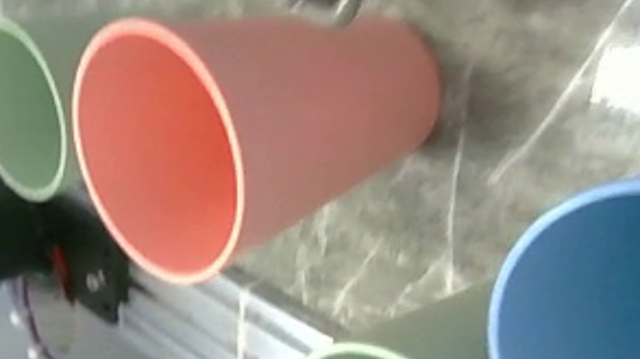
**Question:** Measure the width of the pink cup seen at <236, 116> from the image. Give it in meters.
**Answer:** 0.076m

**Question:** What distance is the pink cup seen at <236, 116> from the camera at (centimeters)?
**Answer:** 25.3cm

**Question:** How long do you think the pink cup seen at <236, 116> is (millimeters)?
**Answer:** 131mm

